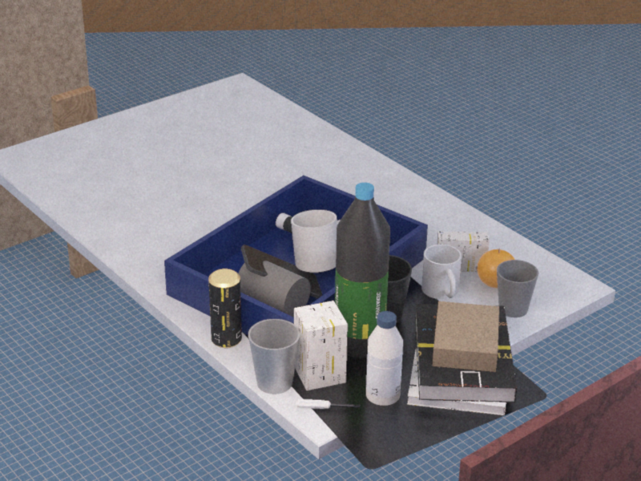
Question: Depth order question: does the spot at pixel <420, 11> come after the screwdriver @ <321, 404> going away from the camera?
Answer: Yes.

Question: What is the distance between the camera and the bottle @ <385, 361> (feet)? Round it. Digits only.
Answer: 7

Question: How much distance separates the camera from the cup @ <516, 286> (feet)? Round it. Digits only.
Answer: 7

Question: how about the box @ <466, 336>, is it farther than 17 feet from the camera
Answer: No.

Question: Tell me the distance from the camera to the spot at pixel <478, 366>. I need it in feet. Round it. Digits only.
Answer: 7

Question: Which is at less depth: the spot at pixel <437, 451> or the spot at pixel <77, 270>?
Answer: spot at pixel <437, 451>

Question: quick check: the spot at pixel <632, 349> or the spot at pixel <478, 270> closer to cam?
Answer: spot at pixel <478, 270>

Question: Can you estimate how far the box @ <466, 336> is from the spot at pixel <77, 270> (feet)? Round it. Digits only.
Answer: 7

